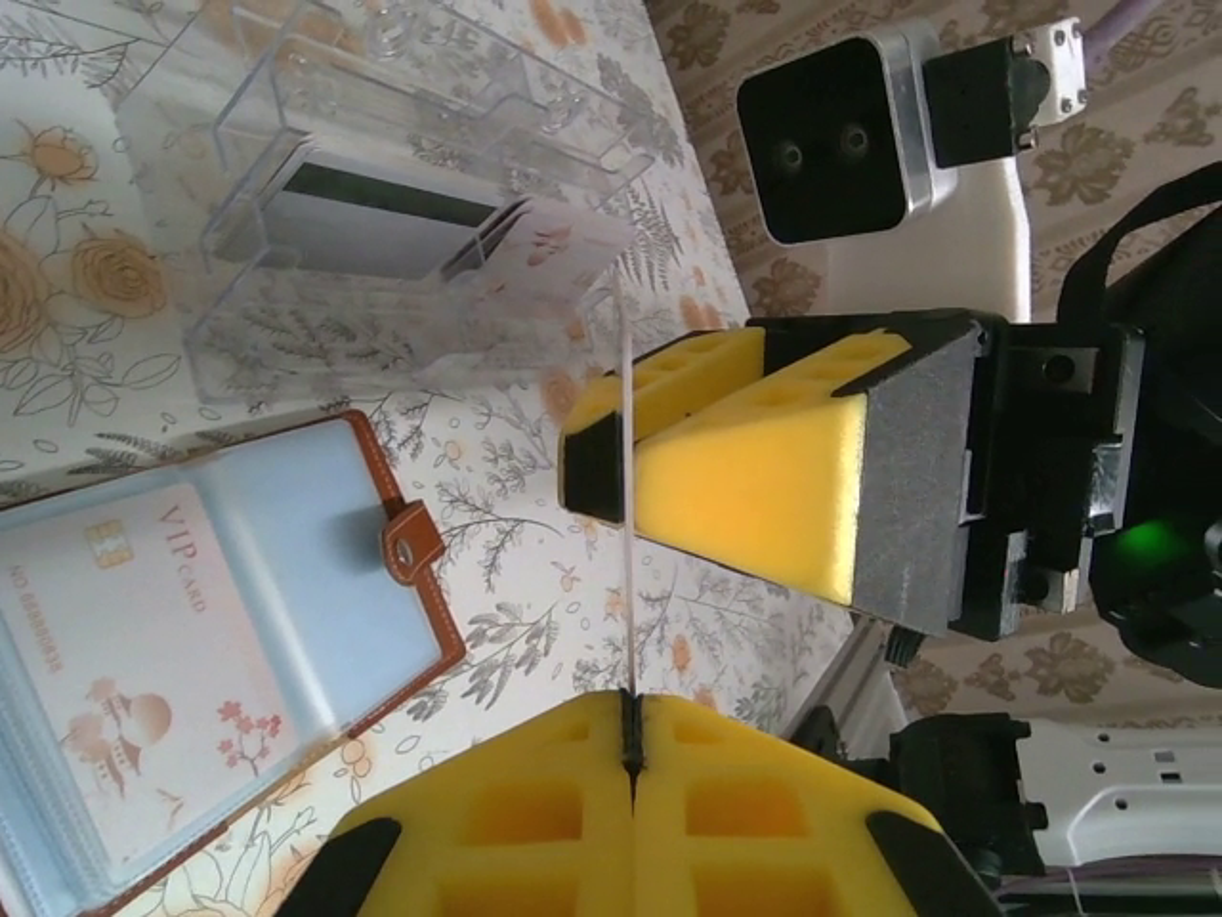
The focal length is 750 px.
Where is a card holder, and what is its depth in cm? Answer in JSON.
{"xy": [325, 574], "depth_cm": 24.3}
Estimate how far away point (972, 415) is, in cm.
15.2
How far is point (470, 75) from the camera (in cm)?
42.0
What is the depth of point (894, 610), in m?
0.131
